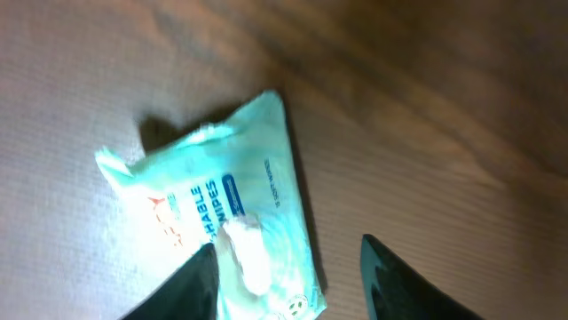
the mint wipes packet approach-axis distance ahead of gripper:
0.026 m
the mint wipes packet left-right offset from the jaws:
left: 0.025 m
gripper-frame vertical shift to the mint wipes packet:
up: 0.015 m
